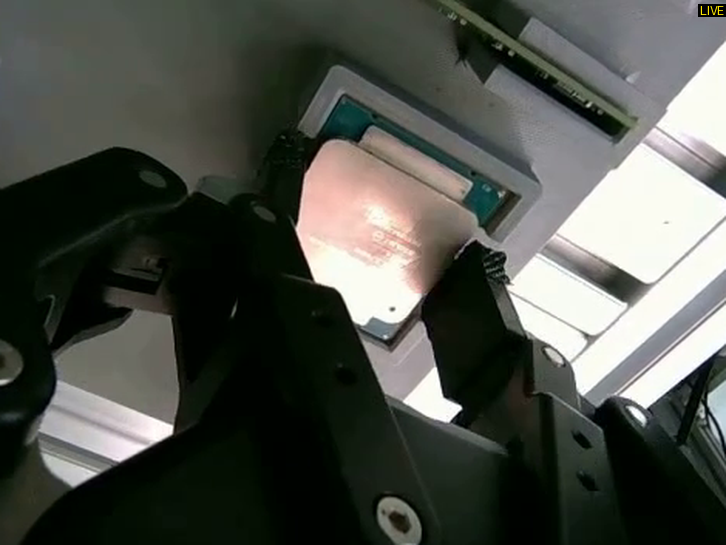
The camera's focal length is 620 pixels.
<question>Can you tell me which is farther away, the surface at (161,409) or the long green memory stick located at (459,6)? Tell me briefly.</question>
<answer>The surface at (161,409), I'd say.</answer>
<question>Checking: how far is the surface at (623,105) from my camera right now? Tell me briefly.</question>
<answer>About 4.8 inches.</answer>
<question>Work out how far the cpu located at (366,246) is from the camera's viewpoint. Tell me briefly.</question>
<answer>Somewhere near 5.8 inches.</answer>
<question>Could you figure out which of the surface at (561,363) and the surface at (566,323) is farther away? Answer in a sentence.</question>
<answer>The farther one is the surface at (566,323).</answer>
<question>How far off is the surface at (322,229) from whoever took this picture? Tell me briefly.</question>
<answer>5.7 inches.</answer>
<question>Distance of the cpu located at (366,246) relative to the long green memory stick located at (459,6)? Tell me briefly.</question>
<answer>Close to 2.3 inches.</answer>
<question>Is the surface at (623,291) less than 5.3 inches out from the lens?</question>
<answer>No.</answer>
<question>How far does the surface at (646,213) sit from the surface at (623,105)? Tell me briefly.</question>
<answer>Close to 2.3 inches.</answer>
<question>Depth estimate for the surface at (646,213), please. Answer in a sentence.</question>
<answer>That's 6.8 inches.</answer>
